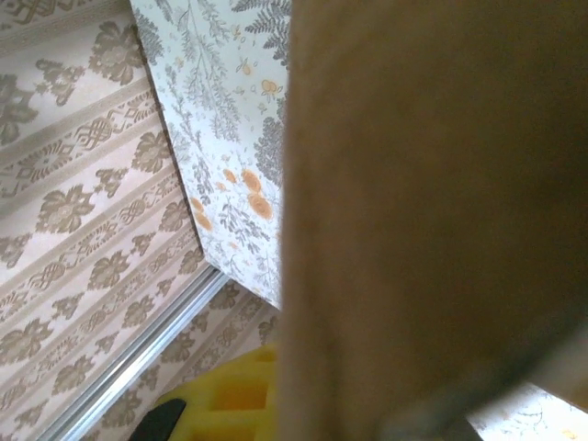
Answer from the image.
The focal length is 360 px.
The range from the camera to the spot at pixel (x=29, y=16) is 31.2 cm.
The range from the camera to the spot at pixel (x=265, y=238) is 52.2 cm.
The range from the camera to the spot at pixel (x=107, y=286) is 55.5 cm.
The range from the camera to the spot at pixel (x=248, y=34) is 30.1 cm.
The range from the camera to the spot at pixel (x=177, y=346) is 70.7 cm.
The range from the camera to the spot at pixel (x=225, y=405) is 7.0 cm.
